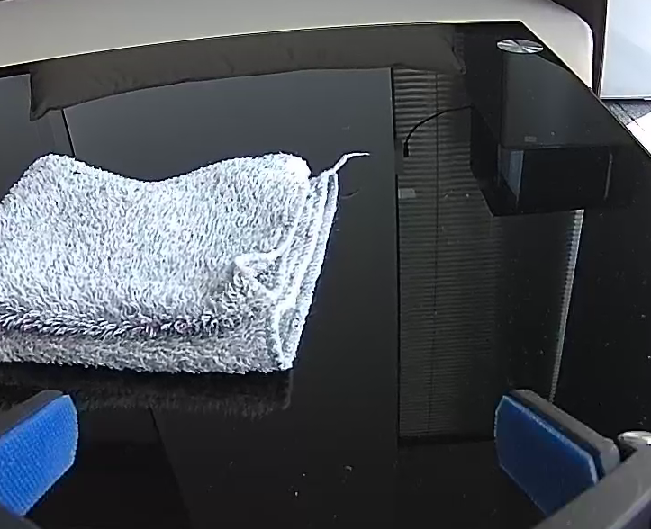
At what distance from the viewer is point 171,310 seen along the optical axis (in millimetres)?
225

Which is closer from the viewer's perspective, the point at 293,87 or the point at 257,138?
the point at 257,138

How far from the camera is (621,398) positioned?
0.21 metres

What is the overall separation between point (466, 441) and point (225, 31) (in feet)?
2.16

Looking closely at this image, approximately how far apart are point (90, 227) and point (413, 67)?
0.29m

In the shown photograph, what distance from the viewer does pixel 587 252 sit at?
276 mm

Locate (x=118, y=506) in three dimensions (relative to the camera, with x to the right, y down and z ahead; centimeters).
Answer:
(-6.0, 7.2, 18.1)

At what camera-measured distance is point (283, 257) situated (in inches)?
10.47

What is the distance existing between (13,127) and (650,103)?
5.296ft

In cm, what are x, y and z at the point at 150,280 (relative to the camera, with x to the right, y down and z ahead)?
(-6.6, 0.6, 24.8)

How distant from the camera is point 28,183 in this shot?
299 mm

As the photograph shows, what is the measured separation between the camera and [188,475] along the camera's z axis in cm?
19.1

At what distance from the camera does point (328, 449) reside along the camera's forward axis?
198 mm

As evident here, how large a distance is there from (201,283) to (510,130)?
224 mm

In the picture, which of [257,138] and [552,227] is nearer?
[552,227]

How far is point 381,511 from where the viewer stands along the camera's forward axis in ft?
0.58

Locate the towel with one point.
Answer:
(140, 272)

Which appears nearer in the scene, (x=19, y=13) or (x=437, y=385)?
(x=437, y=385)
